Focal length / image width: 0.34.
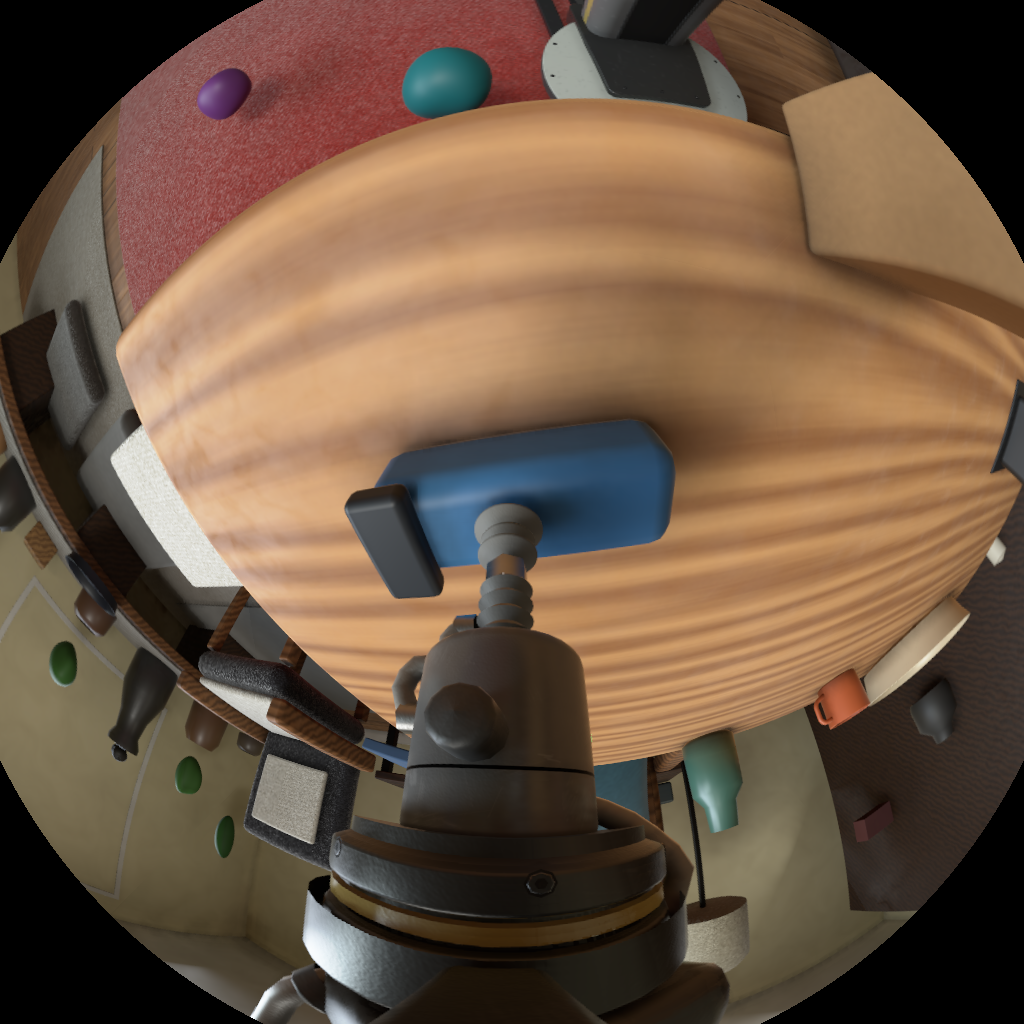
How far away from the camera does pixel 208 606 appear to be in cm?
164.5

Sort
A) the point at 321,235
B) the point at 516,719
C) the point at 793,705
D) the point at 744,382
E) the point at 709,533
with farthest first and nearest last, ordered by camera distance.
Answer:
the point at 793,705, the point at 709,533, the point at 744,382, the point at 321,235, the point at 516,719

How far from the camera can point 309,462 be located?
168 millimetres

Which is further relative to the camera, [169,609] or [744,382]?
[169,609]

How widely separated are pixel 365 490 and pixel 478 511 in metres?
0.04

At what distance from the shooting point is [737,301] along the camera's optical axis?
0.11 m

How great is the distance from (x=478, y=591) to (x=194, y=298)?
259 mm

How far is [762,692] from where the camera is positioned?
39.9cm

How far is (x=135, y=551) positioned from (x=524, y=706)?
257.0 cm

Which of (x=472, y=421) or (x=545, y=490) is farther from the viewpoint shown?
(x=472, y=421)

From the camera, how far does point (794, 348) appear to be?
12.0 centimetres

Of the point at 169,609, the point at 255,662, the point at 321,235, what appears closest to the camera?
the point at 321,235

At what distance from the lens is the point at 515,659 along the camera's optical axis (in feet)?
0.21

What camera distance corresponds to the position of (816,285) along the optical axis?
9.7cm

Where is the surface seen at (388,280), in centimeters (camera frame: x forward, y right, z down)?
(11.5, -5.2, -9.7)

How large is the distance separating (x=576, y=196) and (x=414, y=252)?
69 mm

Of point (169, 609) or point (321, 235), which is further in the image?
point (169, 609)

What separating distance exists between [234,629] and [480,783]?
2751mm

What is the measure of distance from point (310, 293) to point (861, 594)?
0.57 meters

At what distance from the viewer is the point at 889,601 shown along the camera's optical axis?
0.28 metres

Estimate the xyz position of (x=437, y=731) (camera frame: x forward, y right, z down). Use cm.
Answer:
(4.3, -1.1, 3.2)

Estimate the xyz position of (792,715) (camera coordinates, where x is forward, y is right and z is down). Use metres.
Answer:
(2.101, 2.709, 1.965)

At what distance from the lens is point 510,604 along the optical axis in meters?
0.09
